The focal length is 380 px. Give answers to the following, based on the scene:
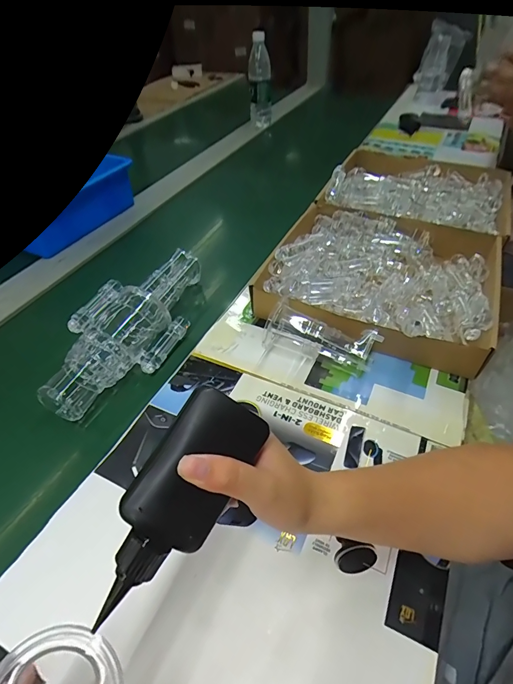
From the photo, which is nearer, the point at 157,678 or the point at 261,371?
the point at 157,678

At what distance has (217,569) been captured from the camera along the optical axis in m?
0.32

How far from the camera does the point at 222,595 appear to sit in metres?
0.31

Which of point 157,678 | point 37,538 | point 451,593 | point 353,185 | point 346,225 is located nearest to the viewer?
point 157,678

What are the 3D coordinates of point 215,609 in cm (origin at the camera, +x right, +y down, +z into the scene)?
(-3.2, 21.3, 30.3)

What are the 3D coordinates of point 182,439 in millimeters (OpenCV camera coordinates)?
(-42, 56, 220)

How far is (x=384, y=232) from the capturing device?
624mm

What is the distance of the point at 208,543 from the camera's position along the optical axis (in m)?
0.33

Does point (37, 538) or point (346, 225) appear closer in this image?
point (37, 538)

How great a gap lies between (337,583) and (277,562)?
5.2cm

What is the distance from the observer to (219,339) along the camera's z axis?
1.712ft

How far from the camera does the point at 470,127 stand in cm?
104.3

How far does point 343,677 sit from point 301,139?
1517mm

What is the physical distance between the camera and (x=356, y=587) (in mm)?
316

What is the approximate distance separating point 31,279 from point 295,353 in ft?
1.58

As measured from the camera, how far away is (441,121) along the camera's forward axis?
1.33m

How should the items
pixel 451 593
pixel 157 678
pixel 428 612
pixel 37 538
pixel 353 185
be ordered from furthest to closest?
pixel 353 185 → pixel 451 593 → pixel 37 538 → pixel 428 612 → pixel 157 678

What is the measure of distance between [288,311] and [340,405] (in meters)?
0.13

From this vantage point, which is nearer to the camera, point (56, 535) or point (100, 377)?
point (56, 535)

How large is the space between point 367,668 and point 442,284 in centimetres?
45.5

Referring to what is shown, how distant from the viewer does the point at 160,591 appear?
311 millimetres

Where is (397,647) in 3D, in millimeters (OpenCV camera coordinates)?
(106, 230, 287)

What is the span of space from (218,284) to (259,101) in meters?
0.83
